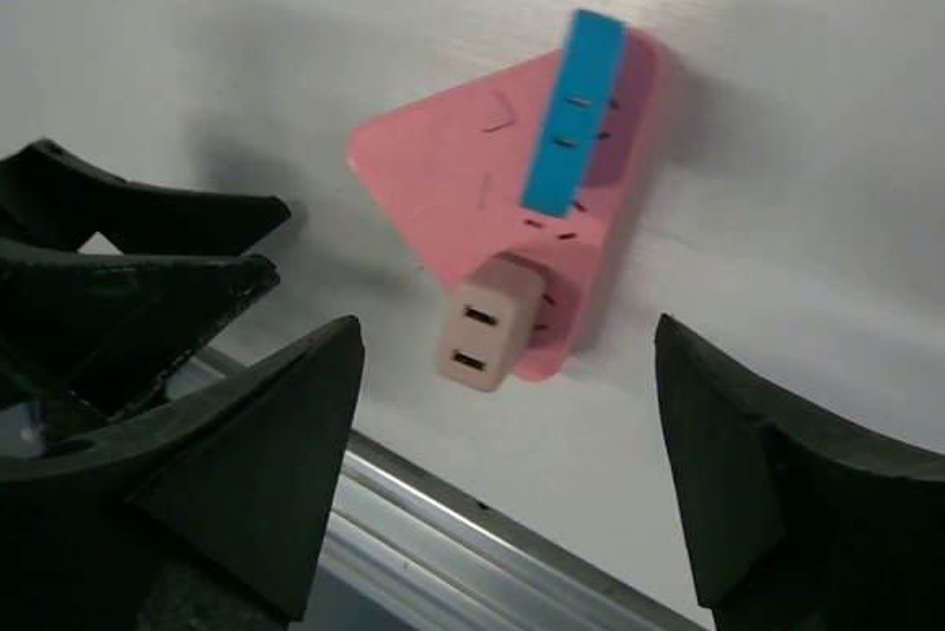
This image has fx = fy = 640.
What depth does the camera see the plug at?
(a) 0.478 m
(b) 0.226 m

b

length the plug please
(a) 0.054 m
(b) 0.081 m
(c) 0.036 m
(d) 0.121 m

a

